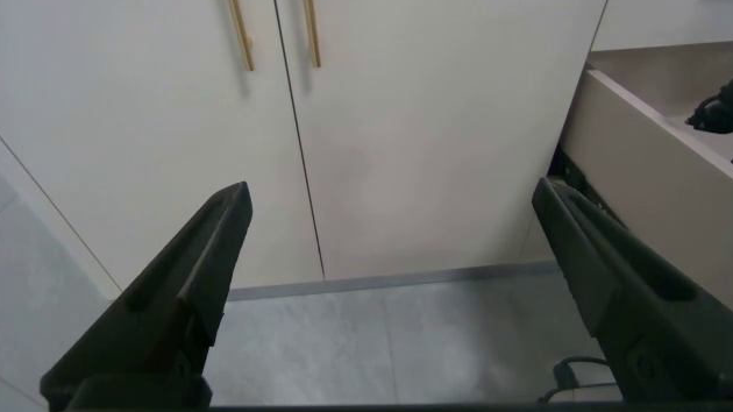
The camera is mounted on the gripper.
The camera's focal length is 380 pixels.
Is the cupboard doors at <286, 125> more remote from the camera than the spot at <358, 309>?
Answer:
No
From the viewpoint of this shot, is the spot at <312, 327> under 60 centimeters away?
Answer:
No
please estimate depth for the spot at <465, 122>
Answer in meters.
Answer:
Around 0.56 meters
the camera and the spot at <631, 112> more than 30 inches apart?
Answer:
No
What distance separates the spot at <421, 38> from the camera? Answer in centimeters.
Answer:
Around 47 centimeters
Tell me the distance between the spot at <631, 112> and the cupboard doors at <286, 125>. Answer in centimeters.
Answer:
Around 44 centimeters
